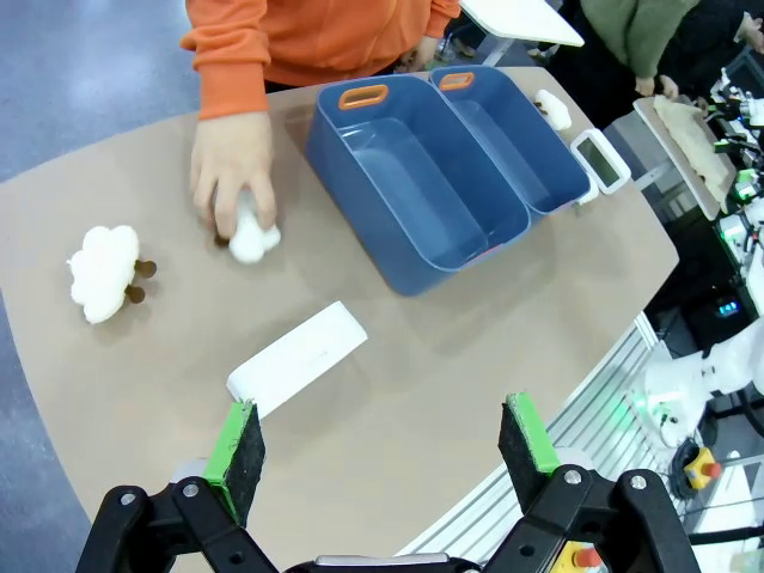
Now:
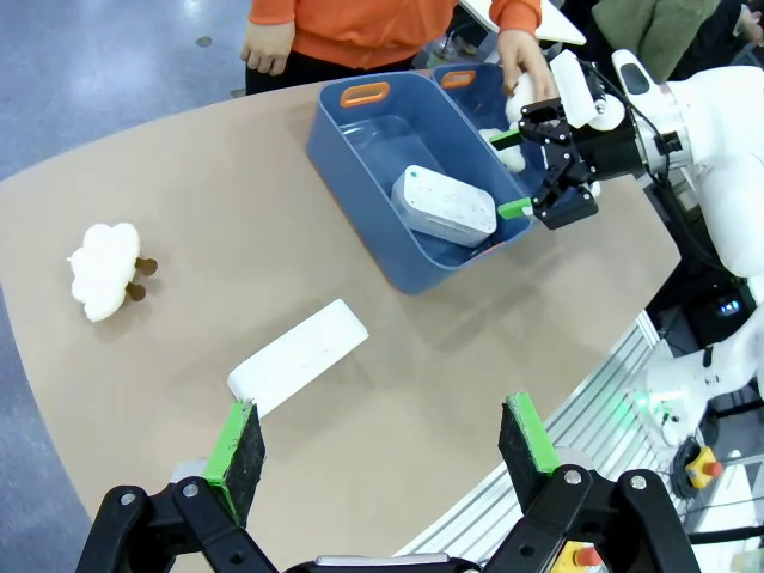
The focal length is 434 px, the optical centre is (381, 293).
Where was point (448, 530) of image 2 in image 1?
[450, 530]
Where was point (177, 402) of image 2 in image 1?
[177, 404]
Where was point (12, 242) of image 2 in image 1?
[12, 244]
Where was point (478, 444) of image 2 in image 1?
[477, 446]
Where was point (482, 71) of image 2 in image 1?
[480, 73]
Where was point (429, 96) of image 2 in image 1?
[428, 98]
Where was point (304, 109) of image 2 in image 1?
[303, 112]
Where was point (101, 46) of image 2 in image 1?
[99, 48]
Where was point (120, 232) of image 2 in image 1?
[119, 235]
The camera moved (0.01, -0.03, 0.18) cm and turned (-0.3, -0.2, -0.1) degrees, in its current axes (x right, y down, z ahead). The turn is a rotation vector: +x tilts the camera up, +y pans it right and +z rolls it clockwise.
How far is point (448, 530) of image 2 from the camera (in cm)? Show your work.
Same point in image 1: (450, 530)
Lens distortion: too large to triangulate
Depth ≈ 58.8 cm
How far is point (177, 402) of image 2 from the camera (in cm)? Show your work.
Same point in image 1: (177, 404)
Lens distortion: too large to triangulate
Depth ≈ 38.9 cm
